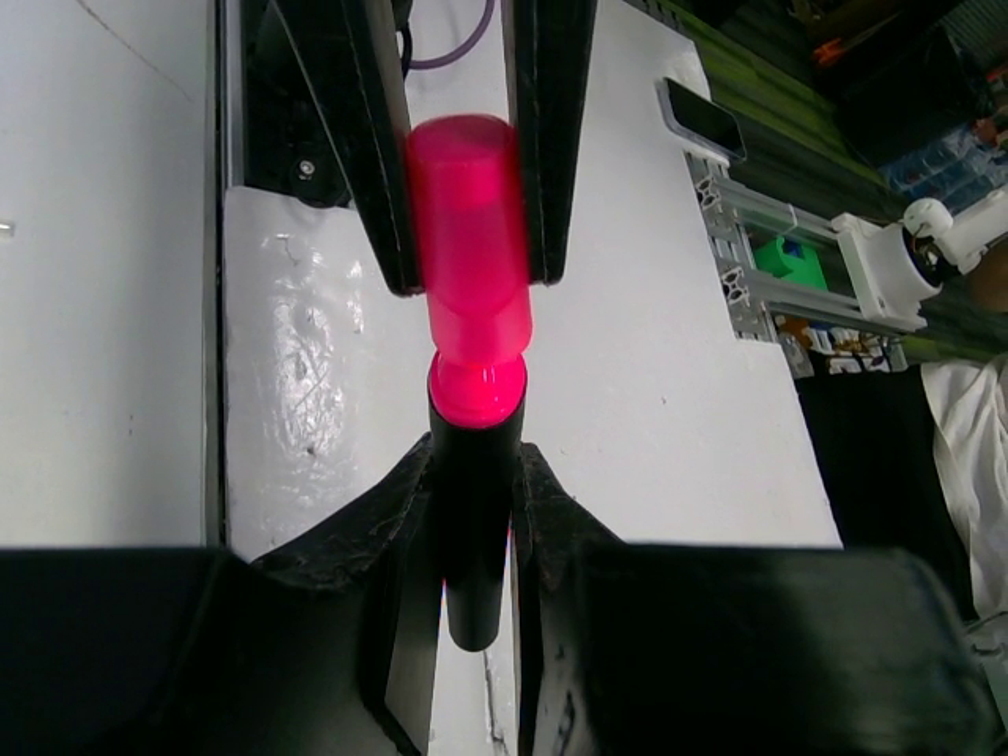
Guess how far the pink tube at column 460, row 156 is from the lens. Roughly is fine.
~8 cm
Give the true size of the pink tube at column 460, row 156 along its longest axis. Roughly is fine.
~5 cm
